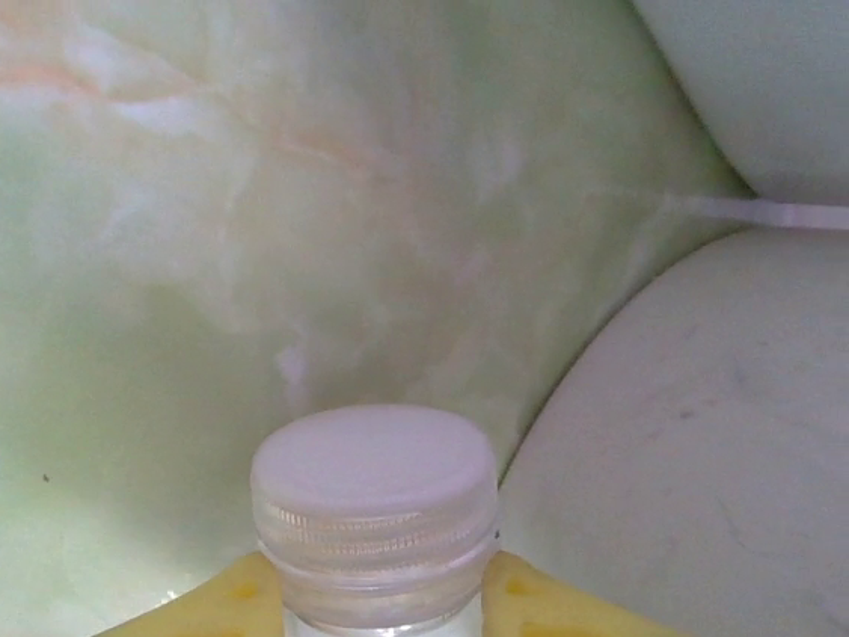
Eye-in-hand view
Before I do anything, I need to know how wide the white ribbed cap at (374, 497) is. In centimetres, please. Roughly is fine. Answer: Roughly 4 cm
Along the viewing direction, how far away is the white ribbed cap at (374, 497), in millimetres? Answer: Roughly 82 mm
